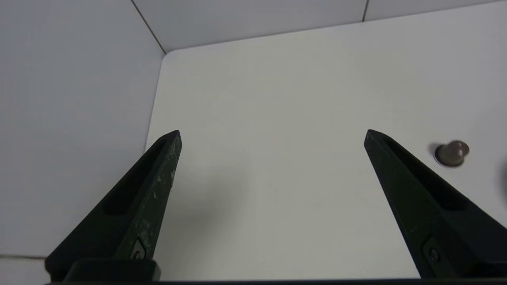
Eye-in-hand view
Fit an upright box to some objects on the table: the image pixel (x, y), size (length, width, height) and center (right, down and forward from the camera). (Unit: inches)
- brown metal knob: [453, 154], [1.1, 0.9, 1.2], [10.2, 0.6, 13.1] in

